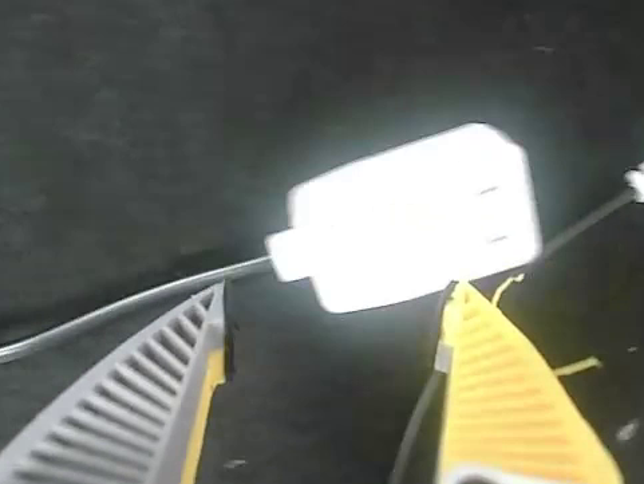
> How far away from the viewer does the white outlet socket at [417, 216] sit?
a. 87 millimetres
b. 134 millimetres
b.
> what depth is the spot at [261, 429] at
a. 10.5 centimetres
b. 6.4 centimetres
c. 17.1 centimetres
c.
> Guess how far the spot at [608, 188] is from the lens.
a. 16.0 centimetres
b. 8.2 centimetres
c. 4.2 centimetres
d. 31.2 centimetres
a.
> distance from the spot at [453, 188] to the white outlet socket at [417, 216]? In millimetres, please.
10 millimetres
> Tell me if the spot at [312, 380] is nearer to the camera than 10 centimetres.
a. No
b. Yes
a.
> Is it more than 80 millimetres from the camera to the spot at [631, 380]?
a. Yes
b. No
a.
